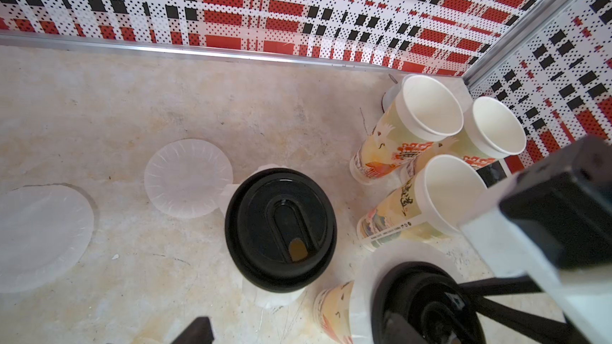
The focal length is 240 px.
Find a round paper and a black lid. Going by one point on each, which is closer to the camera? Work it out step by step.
Round paper: pixel (187, 176), depth ≈ 35.2 cm
Black lid: pixel (280, 220), depth ≈ 17.4 cm
Comparison: 17.4 < 35.2
Closer to the camera: black lid
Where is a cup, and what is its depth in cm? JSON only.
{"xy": [389, 149], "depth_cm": 34.0}
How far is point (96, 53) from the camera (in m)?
0.388
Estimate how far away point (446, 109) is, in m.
0.320
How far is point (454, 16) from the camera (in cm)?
54.0
